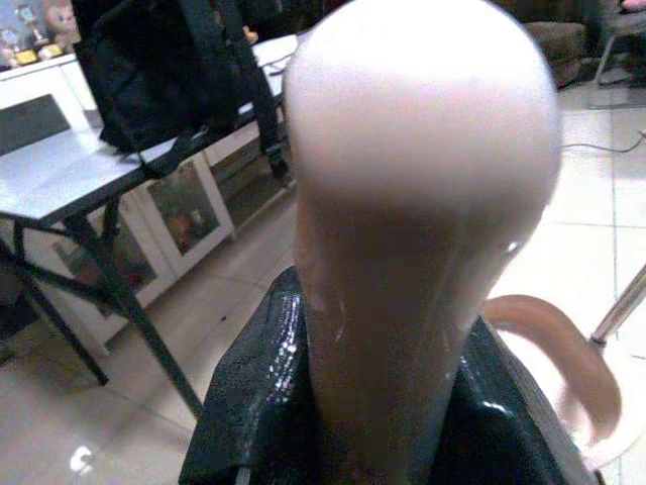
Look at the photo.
**Estimate depth: the pink broom handle at x=424, y=182. In m, please. No need to be exact. Leave out the unit.**
0.05

**Camera distance of the spot at x=616, y=434? In m, please. No need to be exact. Leave out the unit.**
0.43

**Can you see whether the spot at x=47, y=99 or the spot at x=126, y=309 is farther from the camera?**
spot at x=47, y=99

